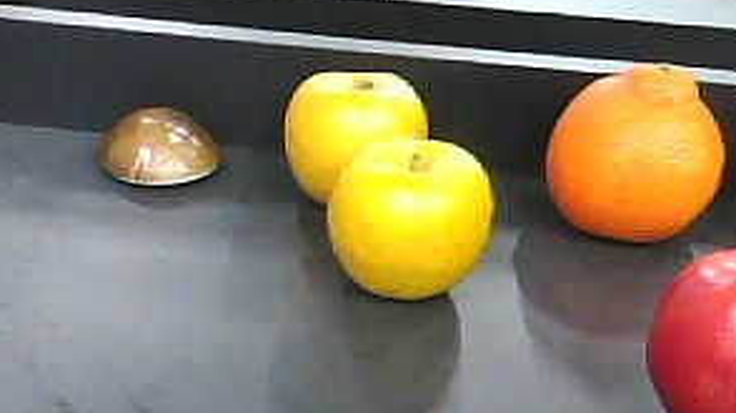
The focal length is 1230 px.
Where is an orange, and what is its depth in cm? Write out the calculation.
Pixel: (637, 141)
Edges: (546, 153), (724, 153)
Size in the image = 724 - 546 = 178 px
Actual size ≈ 9.6 cm
Depth = focal length × actual size / size in the image = 1230 × 9.6 / 178 = 66.3 cm
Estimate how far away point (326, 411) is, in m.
0.551
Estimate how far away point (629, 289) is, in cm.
67.4
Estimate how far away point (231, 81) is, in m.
0.778
